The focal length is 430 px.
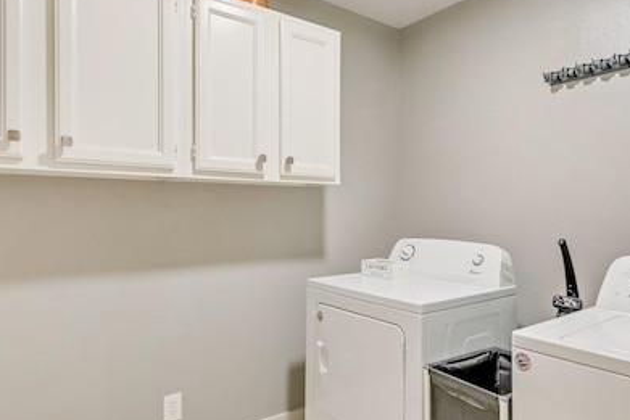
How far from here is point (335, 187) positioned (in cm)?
259

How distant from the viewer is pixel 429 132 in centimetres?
264

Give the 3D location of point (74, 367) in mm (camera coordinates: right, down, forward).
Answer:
(-955, 640, 1854)

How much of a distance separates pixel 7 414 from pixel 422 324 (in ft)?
5.17

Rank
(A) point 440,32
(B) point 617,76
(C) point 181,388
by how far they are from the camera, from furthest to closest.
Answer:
(A) point 440,32 → (C) point 181,388 → (B) point 617,76

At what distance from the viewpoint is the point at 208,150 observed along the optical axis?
5.96 feet

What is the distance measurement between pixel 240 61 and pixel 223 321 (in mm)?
1229

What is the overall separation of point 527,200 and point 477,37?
0.96m

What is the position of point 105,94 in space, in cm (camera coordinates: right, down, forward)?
(-72, -41, 162)

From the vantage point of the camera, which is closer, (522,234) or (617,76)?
(617,76)

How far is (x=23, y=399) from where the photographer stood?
1757 mm

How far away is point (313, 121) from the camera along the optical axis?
6.86 ft

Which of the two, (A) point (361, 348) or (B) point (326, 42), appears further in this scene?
(B) point (326, 42)

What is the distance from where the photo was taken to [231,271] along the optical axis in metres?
2.24

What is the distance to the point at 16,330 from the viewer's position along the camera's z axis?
175 centimetres

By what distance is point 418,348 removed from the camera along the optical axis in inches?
59.7

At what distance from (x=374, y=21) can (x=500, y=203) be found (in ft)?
4.65

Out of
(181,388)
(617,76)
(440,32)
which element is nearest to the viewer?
(617,76)

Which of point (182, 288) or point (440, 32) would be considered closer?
point (182, 288)

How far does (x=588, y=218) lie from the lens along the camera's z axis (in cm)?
184

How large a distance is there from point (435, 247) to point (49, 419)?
72.3 inches

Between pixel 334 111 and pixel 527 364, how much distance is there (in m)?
1.44

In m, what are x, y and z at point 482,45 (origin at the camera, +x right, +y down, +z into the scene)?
(0.93, -0.90, 2.32)
